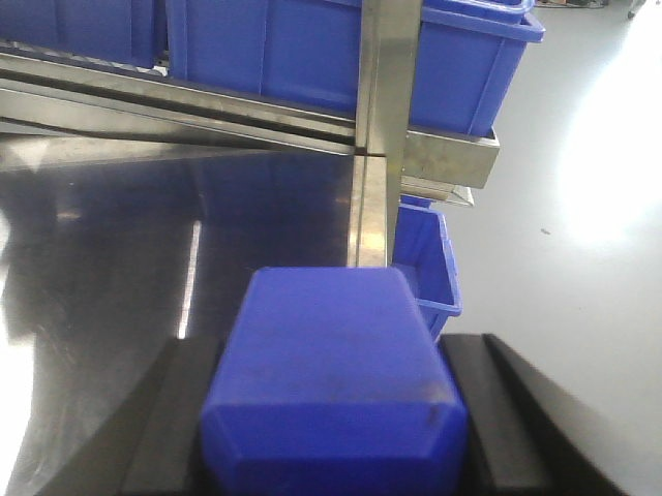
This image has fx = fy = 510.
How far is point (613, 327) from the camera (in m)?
1.458
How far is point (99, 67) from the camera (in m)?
0.682
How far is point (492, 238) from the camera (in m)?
1.742
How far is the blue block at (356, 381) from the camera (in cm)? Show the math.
Actual span ~ 3.6 cm
Opposite edges: (213, 381), (451, 381)
Apparent span = 451 - 213 = 238 px
Distance from the camera = focal length * actual span / apparent span = 510 * 3.6 / 238 = 7.7 cm
